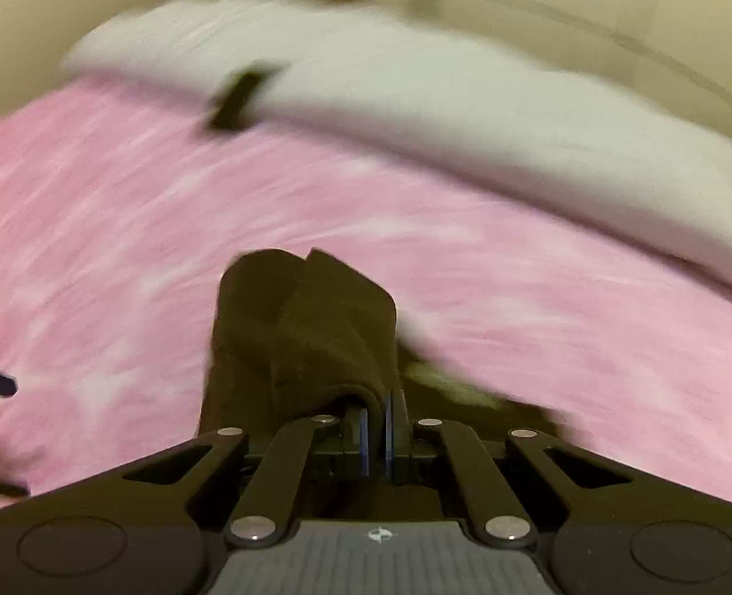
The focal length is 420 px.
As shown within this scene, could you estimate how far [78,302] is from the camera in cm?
26.2

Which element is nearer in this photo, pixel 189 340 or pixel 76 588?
pixel 76 588

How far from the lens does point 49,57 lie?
107.5cm

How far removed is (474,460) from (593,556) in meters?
0.034

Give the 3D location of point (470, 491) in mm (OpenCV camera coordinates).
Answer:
(17, 32, 65)

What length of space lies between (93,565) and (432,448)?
73 millimetres

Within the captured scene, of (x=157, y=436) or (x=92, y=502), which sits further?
(x=157, y=436)

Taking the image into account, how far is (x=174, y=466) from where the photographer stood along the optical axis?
0.074 m

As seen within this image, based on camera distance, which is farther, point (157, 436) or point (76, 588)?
point (157, 436)

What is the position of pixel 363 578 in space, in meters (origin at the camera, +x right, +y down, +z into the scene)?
(-0.001, 0.036, 0.046)

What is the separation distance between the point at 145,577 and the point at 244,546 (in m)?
0.015

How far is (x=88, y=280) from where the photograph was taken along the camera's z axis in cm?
27.8

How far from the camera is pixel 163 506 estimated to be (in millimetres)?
56

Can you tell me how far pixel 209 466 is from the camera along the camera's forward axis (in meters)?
0.072

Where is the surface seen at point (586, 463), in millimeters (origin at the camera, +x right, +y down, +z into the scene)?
(44, 33, 73)

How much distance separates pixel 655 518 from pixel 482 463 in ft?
0.116

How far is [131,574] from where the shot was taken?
0.042 metres

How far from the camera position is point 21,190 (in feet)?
1.130

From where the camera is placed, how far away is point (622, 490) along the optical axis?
0.058 metres

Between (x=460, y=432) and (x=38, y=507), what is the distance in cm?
8.7

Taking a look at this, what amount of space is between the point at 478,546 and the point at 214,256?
29.9cm
